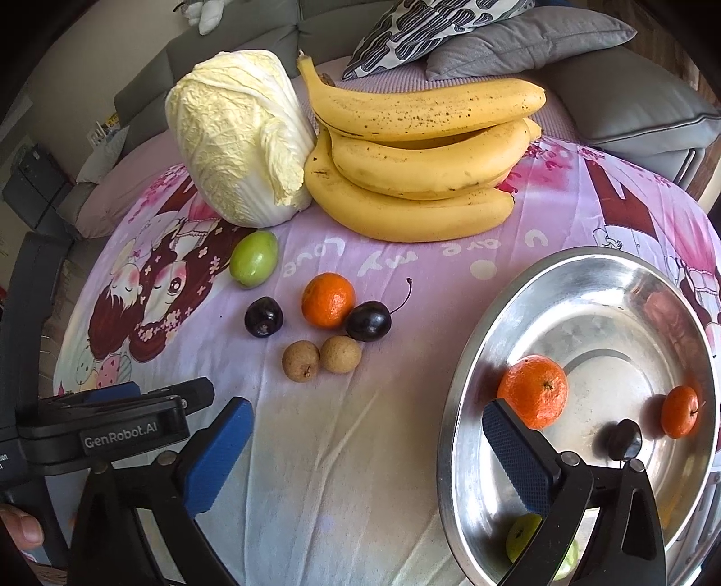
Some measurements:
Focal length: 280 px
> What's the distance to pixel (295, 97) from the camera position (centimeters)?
About 14.4 centimeters
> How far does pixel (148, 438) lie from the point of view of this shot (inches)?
About 3.8 inches
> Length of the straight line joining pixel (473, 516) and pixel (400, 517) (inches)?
About 1.6 inches
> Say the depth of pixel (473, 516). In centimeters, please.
About 10.6 centimeters
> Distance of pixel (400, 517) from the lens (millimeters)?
About 124 millimeters
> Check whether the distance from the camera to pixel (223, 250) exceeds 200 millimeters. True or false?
True
